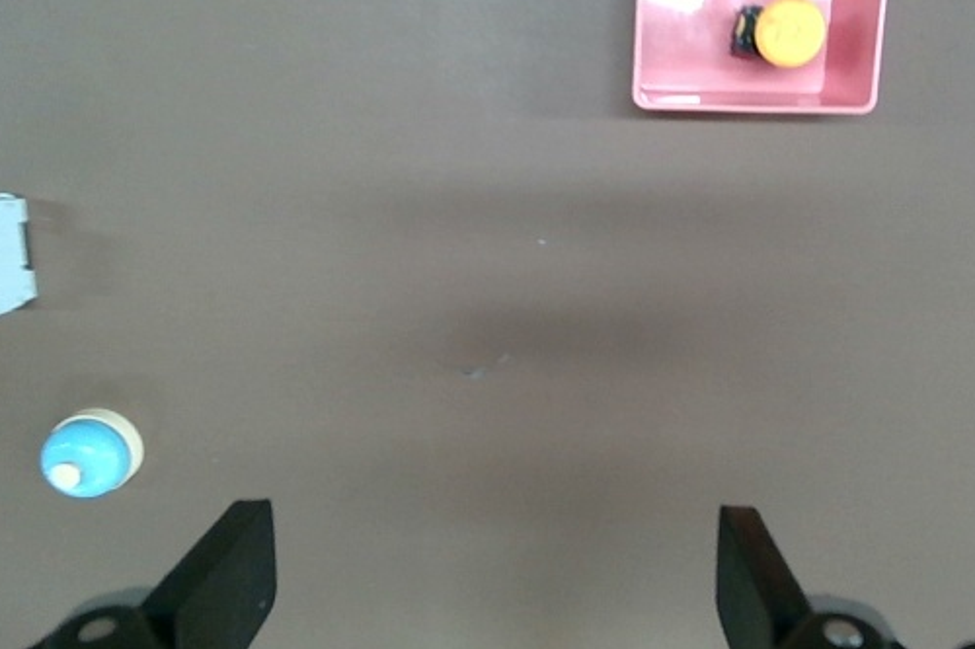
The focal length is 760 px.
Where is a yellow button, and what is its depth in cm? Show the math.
Position in the image: (792, 22)
Opposite edges: (755, 32), (825, 32)
Apparent size = 825 - 755 = 70 px
True size ≈ 4.0 cm
Depth = focal length × true size / apparent size = 760 × 4.0 / 70 = 43.4 cm
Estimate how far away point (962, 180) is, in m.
0.526
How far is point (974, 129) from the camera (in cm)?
51.8
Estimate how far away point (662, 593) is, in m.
0.602
